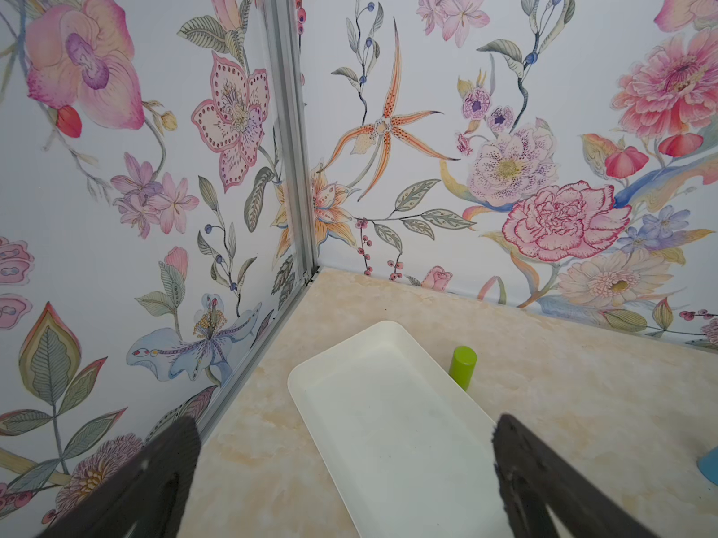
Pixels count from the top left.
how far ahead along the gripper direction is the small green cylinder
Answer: 232 millimeters.
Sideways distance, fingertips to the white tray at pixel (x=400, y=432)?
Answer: Right: 68 millimeters.
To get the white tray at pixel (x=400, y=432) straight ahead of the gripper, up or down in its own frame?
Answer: Down.
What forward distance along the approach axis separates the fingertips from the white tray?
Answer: 186 millimeters.
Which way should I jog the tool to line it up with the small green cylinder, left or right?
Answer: Right.
